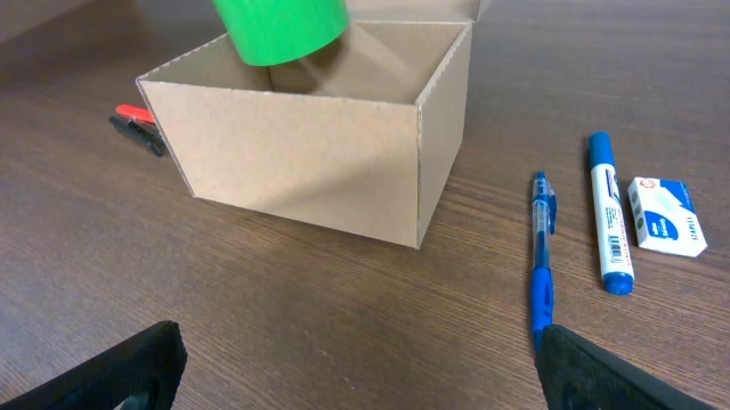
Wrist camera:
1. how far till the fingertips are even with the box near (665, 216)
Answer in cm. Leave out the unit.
13.5
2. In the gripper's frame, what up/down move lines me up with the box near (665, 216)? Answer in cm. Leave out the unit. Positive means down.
3.1
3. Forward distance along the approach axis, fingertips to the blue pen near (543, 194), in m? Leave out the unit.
0.173
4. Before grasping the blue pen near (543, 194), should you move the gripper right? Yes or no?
Yes.
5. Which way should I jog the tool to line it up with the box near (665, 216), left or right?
right
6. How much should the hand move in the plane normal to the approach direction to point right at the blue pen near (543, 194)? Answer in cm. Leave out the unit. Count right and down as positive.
12.9, 3.2
